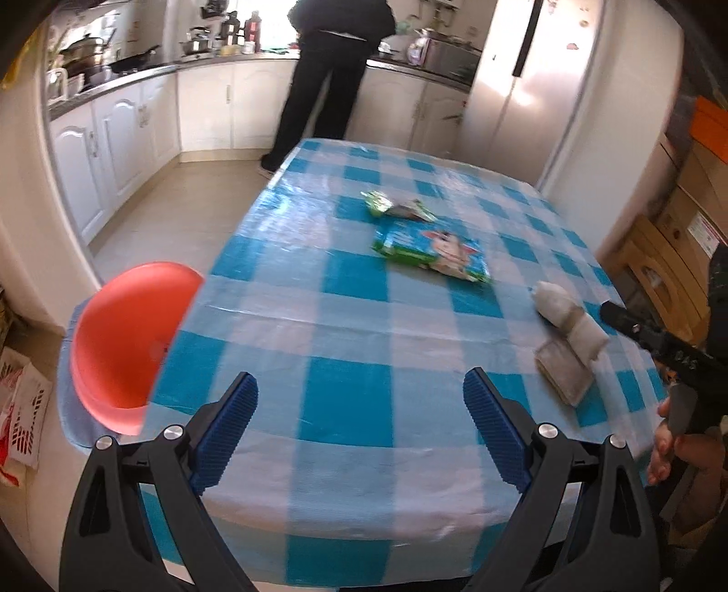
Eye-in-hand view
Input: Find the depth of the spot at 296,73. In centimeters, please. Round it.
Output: Approximately 112 cm.
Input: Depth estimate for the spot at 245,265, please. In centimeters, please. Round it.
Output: Approximately 22 cm.
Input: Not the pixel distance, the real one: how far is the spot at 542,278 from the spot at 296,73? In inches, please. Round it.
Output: Approximately 61 in.
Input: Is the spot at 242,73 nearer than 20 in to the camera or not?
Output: Nope.
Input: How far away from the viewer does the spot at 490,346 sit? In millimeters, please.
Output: Approximately 211 mm.
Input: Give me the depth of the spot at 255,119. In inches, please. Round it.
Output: Approximately 58 in.
